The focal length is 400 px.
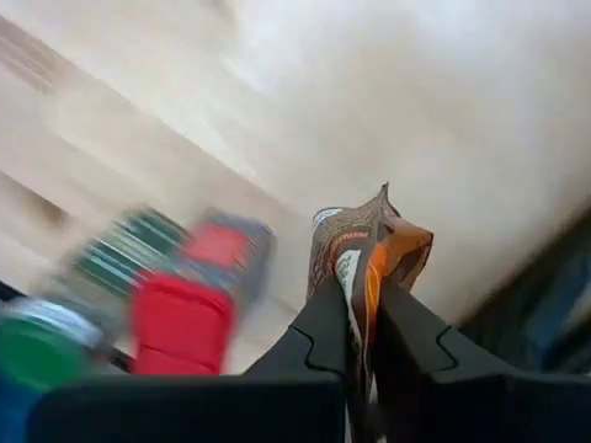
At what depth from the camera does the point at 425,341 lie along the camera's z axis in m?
0.067

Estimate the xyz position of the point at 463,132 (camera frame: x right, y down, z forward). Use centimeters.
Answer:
(8.7, -4.6, 20.2)

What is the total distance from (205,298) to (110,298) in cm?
4.8

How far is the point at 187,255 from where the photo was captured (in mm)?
201

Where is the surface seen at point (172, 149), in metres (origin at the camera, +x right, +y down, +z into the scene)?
(-0.072, -0.043, 0.240)

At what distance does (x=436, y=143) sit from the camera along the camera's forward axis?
0.207 metres

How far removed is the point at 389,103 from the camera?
20.4cm

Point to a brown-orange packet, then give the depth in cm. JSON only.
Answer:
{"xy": [367, 252], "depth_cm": 9.7}

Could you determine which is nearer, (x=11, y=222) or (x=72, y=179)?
(x=72, y=179)

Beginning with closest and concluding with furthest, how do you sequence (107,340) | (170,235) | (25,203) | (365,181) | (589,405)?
(589,405)
(107,340)
(365,181)
(170,235)
(25,203)

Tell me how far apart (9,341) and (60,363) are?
2.3 centimetres

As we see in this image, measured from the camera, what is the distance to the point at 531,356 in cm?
19.6

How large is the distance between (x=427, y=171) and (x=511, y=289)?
0.087 metres

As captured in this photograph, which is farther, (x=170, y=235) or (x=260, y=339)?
(x=260, y=339)

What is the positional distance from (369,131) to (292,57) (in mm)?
55

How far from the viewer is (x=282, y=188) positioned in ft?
0.775

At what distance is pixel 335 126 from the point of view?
0.705 ft

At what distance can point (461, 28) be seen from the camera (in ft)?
0.602
